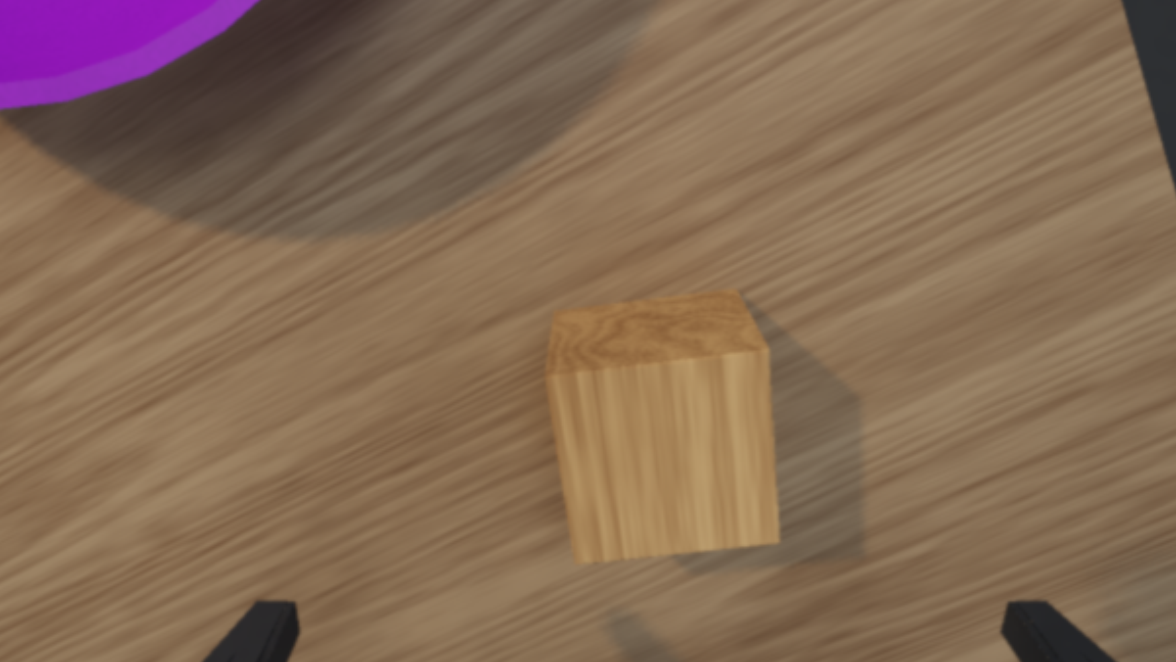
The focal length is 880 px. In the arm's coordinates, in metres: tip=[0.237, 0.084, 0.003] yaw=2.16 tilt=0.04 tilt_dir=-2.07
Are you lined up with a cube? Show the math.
Cube: at (664, 427)
Where the gripper would land: (639, 493)
Error right in the image ≈ 0.003 m
Error up in the image ≈ 0.012 m
Image right, in the arm's axes = (cos(yaw), sin(yaw)) = (cos(2.16), sin(2.16)) = (-0.556, 0.831)
Image up, in the arm's axes = (-sin(yaw), cos(yaw)) = (-0.831, -0.556)
Move = error right · image right + error up · image up = 0.003 · (-0.556, 0.831) + 0.012 · (-0.831, -0.556) = (-0.012, -0.004) m
Goal = tip + move = (0.237, 0.084) + (-0.012, -0.004) = (0.225, 0.080) m
Length of the move = √((-0.012)² + (-0.004)²) = 0.013 m
Lined up (within 0.02 m)? 0.013 < 0.02, so yes
